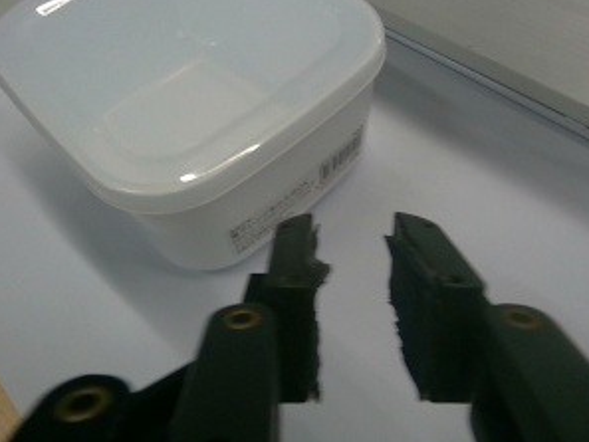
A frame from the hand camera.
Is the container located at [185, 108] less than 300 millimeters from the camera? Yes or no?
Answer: yes
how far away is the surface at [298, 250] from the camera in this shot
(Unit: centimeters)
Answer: Looks like 9.5 centimeters.
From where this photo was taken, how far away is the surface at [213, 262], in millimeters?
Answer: The surface at [213, 262] sits about 167 millimeters away.
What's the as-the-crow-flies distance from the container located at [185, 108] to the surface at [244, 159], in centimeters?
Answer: Roughly 9.4 centimeters.
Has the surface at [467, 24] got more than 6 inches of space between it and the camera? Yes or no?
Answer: yes
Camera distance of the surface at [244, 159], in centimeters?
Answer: Somewhere near 12.6 centimeters.
